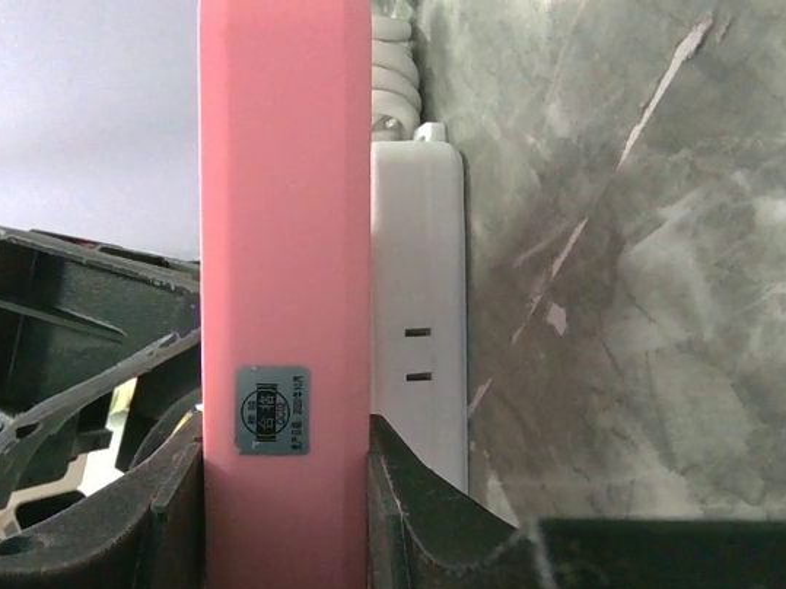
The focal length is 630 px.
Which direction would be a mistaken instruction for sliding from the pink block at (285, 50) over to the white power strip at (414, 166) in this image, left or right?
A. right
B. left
B
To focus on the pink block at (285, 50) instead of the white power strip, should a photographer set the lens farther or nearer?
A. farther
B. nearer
B
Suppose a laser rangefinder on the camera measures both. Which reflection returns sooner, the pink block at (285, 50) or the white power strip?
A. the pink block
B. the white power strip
A
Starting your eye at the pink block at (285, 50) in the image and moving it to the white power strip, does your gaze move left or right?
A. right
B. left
A
